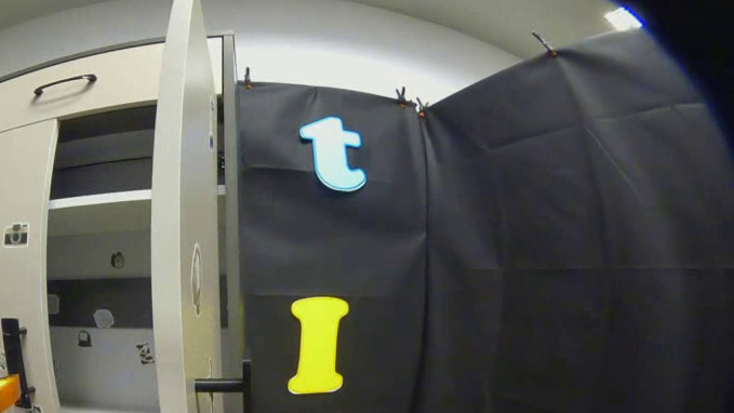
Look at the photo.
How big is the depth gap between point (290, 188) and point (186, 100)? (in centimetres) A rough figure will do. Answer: Around 63 cm.
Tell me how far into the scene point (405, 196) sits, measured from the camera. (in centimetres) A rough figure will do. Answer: Around 93 cm.
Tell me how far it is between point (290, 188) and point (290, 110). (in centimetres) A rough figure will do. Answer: Around 27 cm.
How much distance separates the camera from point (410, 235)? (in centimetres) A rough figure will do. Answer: Around 90 cm.
